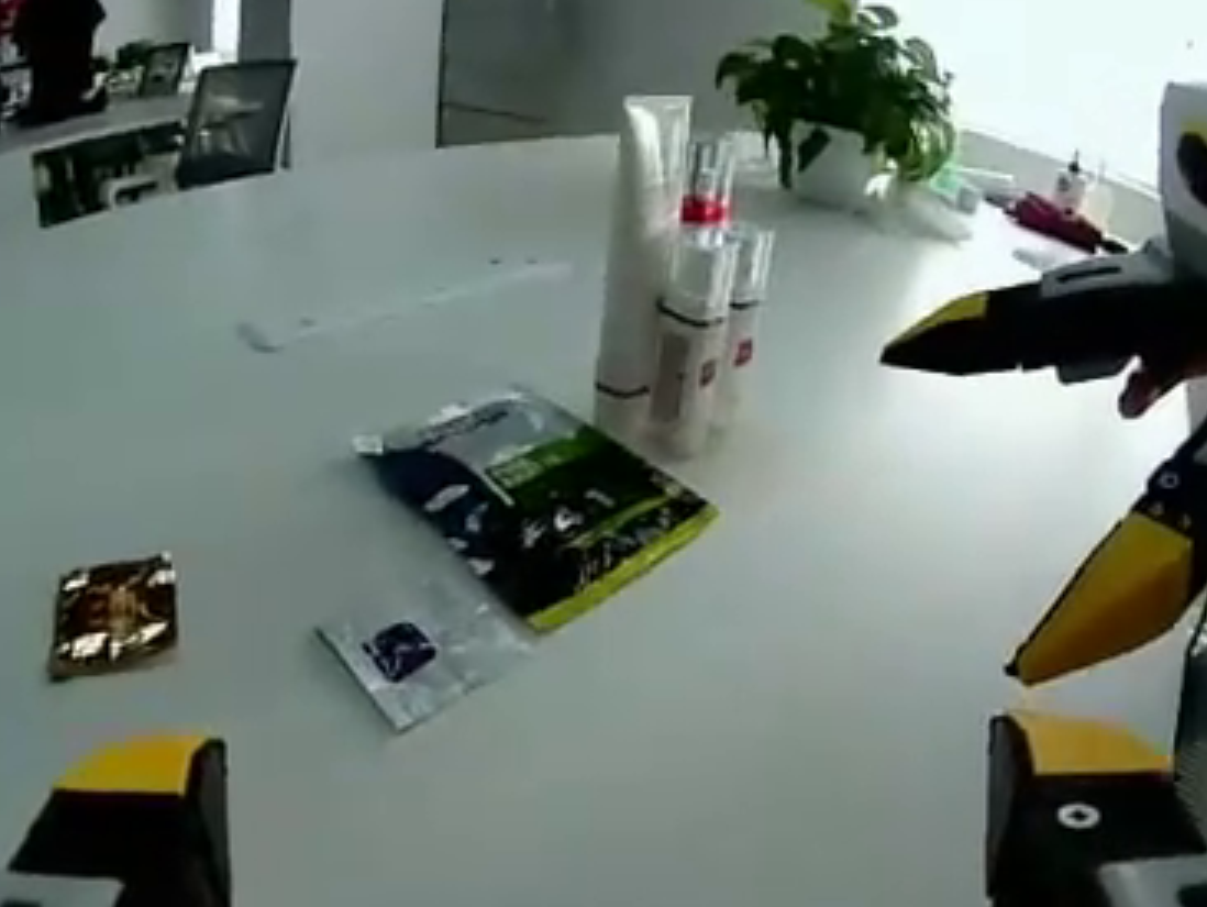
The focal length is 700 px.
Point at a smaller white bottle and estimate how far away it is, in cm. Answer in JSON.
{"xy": [700, 278], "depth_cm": 33.8}
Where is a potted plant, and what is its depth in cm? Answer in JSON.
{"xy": [852, 100], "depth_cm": 91.8}
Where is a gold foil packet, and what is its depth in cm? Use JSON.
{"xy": [113, 618], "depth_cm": 23.4}
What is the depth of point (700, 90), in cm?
268.1
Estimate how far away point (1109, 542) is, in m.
0.13
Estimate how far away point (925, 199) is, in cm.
99.5
